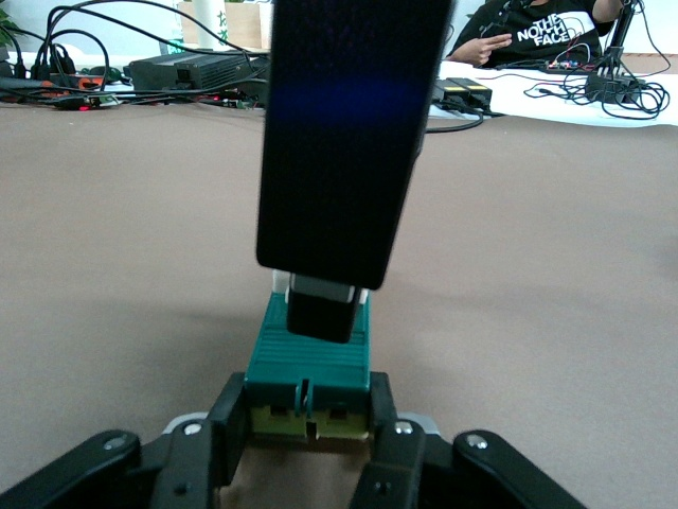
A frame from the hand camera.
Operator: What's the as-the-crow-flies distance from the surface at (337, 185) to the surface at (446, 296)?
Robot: 14.9 cm.
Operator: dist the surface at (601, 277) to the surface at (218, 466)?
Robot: 23.9 cm.
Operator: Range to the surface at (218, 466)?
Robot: 11.9 cm.
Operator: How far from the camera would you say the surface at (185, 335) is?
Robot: 19.9 cm.
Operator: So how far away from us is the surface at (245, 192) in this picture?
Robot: 35.1 cm.
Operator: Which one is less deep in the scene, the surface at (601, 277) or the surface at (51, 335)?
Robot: The surface at (51, 335).
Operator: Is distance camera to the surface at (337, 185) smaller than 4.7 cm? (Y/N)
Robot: N.
